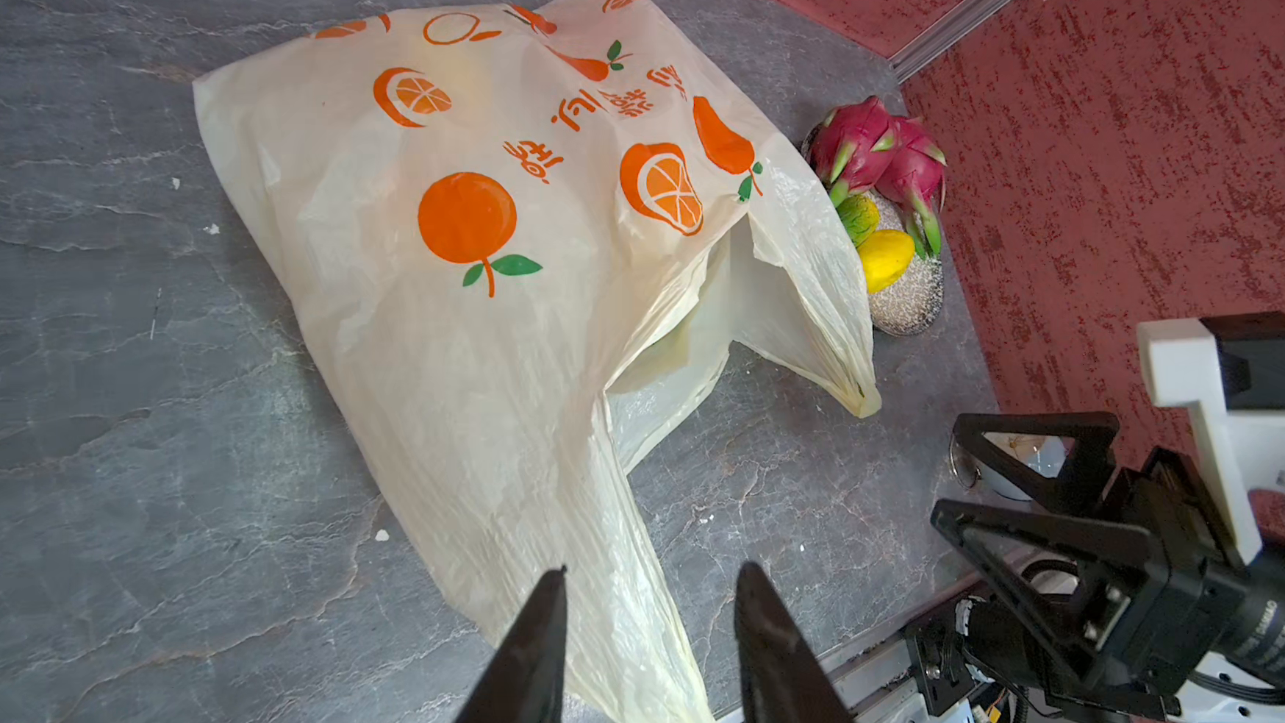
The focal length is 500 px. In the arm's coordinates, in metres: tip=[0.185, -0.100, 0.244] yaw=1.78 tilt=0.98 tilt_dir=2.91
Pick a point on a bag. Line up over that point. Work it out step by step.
Bag: pixel (527, 207)
Going straight down, the gripper lands at: (493, 559)
Gap right in the picture ≈ 0.000 m
Gap up in the picture ≈ 0.138 m
Picture right, in the arm's axes = (cos(yaw), sin(yaw)) = (cos(1.78), sin(1.78)) = (-0.208, 0.978)
Picture up, in the arm's axes = (-sin(yaw), cos(yaw)) = (-0.978, -0.208)
Move = gap right * picture right + gap up * picture up = 0.000 * (-0.208, 0.978) + 0.138 * (-0.978, -0.208) = (-0.135, -0.029) m
Target = tip + move = (0.185, -0.100) + (-0.135, -0.029) = (0.050, -0.129) m
Distance to move = sqrt((-0.135)^2 + (-0.029)^2) = 0.138 m
Lined up before moving (within 0.02 m)? 0.138 >= 0.02, so no
